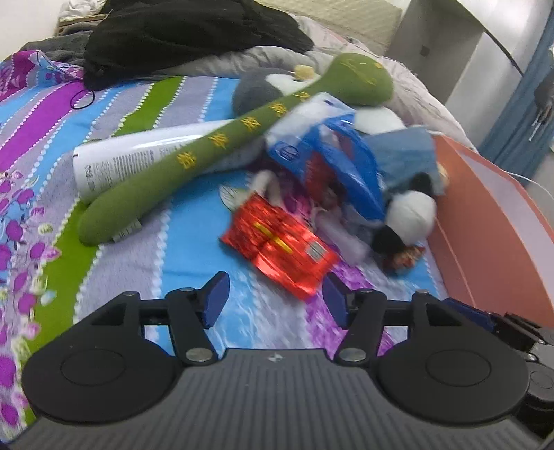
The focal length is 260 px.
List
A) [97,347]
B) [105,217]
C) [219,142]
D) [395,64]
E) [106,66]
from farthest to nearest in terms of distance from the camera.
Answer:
[395,64] → [106,66] → [219,142] → [105,217] → [97,347]

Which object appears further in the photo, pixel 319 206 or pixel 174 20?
pixel 174 20

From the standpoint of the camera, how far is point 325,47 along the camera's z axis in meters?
0.746

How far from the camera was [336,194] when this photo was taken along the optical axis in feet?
0.911

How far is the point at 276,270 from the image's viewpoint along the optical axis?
8.33 inches

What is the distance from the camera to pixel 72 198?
0.207 metres

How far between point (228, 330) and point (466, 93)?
221.5 centimetres

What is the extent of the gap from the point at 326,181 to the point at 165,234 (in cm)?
16.6

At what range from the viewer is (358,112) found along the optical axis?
1.016 feet

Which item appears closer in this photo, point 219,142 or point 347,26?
point 219,142

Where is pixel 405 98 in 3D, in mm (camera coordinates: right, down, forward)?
(341, -315, 570)

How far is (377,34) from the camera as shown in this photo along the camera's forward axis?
4.806ft

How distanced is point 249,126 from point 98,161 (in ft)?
0.493

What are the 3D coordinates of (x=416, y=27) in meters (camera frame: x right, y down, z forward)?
(1.107, -1.509, 1.414)

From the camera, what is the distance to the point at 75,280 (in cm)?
15.3

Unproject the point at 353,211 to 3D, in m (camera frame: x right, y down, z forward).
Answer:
(0.084, -0.007, 0.275)

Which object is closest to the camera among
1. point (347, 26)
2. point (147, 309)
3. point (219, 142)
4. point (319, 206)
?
point (147, 309)

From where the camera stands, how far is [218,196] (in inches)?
10.47

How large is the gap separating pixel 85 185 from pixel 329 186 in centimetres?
24.5

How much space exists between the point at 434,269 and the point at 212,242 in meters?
0.274

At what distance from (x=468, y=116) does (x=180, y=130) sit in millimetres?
2292

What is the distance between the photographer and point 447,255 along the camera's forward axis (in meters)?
0.283

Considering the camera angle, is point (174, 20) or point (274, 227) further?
point (174, 20)
